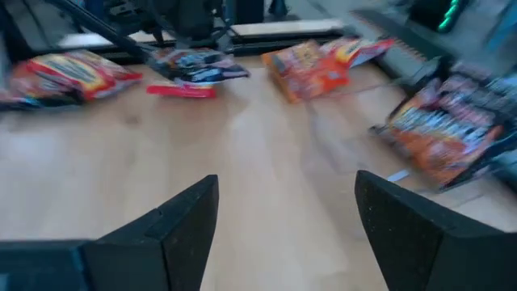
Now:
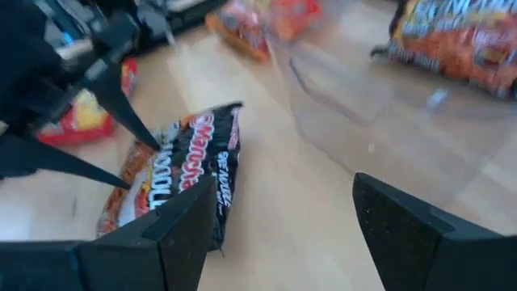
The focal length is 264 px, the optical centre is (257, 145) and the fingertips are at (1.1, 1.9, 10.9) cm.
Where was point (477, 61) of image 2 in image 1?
[428, 160]
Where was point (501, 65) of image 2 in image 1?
[442, 169]
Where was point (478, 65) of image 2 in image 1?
[429, 163]
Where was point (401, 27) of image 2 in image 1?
[394, 120]
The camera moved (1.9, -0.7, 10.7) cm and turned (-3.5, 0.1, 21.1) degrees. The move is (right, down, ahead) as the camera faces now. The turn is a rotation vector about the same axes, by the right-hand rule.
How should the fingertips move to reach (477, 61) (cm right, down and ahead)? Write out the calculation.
Same point in image 1: (428, 160)
Lens distortion: small
Without the rotation = (428, 160) rotated by (3.5, -0.1, -21.1) degrees = (419, 81)
Shift in x = 419 − 477 = -58 px
Pixels from centre = 419 − 257 = 162 px
Depth = (focal length × move right − pixels from centre × move ahead) ÷ shift = (264 × 1.9 − 162 × 10.7) ÷ (-58) = (501.6 − 1733.4) ÷ (-58) = -1231.8 ÷ (-58) = 21.2 cm
Right of the camera ≈ 17.8 cm
Down from the camera ≈ -6.9 cm
From the fingertips = (right, down, depth) − fingertips = (17.8, -6.9, 21.2) − (1.1, 1.9, 10.9) = (16.7, -8.8, 10.3) cm
Between the fingers? no
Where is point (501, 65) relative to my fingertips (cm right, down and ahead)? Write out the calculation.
Same point in image 1: (442, 169)
Lens distortion: small
Without the rotation = (442, 169) rotated by (3.5, -0.1, -21.1) degrees = (435, 85)
Shift in x = 435 − 501 = -66 px
Pixels from centre = 435 − 257 = 178 px
Depth = (focal length × move right − pixels from centre × move ahead) ÷ shift = (264 × 1.9 − 178 × 10.7) ÷ (-66) = (501.6 − 1904.6) ÷ (-66) = -1403 ÷ (-66) = 21.3 cm
Right of the camera ≈ 19.9 cm
Down from the camera ≈ -6.5 cm
From the fingertips = (right, down, depth) − fingertips = (19.9, -6.5, 21.3) − (1.1, 1.9, 10.9) = (18.8, -8.4, 10.4) cm
Between the fingers? no
